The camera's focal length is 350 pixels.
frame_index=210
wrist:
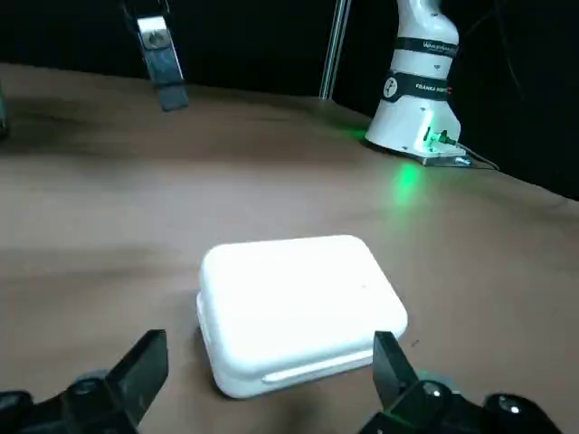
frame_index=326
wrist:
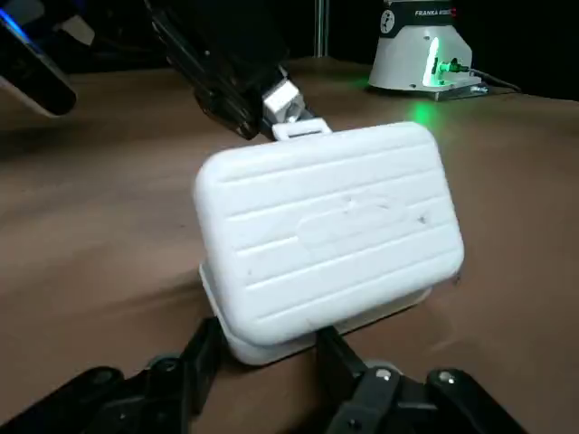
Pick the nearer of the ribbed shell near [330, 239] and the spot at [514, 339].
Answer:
the ribbed shell near [330, 239]
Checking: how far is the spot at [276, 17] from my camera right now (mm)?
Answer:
1146 mm
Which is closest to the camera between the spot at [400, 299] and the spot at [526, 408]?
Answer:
the spot at [526, 408]
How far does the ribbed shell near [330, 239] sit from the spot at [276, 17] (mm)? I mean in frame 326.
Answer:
1224 mm
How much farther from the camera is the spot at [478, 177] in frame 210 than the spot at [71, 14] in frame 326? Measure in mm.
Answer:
368 mm
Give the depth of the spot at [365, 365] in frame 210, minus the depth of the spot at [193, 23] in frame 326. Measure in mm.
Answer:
48 mm
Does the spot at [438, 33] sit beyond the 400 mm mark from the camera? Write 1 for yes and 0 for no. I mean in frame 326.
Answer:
1
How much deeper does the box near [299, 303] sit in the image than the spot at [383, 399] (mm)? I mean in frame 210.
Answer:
57 mm
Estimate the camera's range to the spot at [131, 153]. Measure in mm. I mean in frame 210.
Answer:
470 mm
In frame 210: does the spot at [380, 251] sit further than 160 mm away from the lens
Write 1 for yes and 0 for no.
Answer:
1
